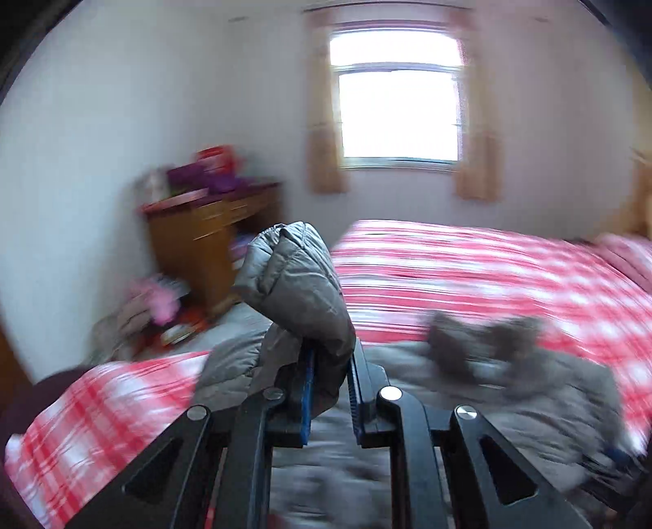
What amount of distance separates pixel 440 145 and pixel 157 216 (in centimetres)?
212.4

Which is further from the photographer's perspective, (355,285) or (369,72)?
(369,72)

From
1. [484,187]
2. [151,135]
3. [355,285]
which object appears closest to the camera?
[355,285]

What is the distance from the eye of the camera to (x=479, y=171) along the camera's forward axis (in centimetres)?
152.8

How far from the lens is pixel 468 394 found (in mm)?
249

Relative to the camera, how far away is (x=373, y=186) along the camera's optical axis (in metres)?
1.922

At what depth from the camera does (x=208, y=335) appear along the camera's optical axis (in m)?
1.335

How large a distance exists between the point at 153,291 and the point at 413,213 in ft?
6.300

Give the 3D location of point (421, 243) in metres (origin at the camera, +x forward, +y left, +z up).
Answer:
(0.901, -0.348, 0.136)

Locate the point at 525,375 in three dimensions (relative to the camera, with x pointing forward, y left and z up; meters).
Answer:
(0.254, -0.274, -0.134)

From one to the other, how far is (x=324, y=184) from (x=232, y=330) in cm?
130.6

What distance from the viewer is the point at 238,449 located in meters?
0.049

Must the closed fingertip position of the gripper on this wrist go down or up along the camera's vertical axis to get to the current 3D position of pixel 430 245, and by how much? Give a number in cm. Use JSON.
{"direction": "up", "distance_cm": 16.3}

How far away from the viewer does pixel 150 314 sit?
1113 mm

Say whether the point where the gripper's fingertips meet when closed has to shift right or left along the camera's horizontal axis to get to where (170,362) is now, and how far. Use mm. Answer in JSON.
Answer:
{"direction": "left", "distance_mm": 304}

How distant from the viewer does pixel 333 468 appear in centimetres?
17.8

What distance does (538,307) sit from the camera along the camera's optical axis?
1.453 ft

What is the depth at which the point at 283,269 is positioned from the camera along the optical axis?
0.299 ft

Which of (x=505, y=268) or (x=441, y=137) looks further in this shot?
(x=441, y=137)

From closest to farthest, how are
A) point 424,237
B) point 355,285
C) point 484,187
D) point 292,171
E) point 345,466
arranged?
1. point 345,466
2. point 355,285
3. point 424,237
4. point 484,187
5. point 292,171

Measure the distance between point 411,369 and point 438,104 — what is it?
2.156 meters

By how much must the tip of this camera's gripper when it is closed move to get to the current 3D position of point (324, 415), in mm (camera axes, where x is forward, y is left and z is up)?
(108, 5, -108)

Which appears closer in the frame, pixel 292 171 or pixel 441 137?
pixel 441 137

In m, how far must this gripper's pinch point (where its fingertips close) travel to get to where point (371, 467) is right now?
0.149

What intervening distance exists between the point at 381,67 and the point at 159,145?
1.855 meters

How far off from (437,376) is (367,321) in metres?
0.195

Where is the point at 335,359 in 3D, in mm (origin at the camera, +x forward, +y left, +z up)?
(95, -2, -31)
